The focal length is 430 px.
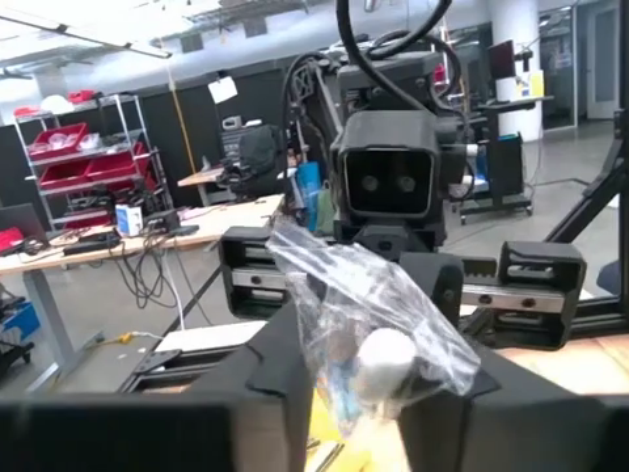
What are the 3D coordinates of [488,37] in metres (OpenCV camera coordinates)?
(1.803, -2.061, 4.415)

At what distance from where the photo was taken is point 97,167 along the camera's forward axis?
179.05 inches

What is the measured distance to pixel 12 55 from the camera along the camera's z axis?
444.0 cm

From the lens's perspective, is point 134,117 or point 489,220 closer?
point 489,220

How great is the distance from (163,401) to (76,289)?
14.937 feet

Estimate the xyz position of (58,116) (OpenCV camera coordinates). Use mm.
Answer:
(-2825, -1321, 4624)

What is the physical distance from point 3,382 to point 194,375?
2.67 metres

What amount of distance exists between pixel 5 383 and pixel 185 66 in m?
3.56

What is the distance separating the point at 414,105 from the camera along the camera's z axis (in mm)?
249

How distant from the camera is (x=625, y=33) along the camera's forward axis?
478 mm

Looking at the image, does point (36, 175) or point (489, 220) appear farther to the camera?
point (36, 175)

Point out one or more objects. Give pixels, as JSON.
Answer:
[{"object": "clear wrapper", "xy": [375, 344]}]

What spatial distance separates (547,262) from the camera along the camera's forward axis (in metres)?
0.20

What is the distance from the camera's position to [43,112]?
456.4cm

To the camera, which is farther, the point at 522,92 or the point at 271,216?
the point at 522,92

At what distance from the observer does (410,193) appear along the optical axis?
215mm

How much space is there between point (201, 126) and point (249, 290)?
4807 mm

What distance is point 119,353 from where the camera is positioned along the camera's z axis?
8.820 feet
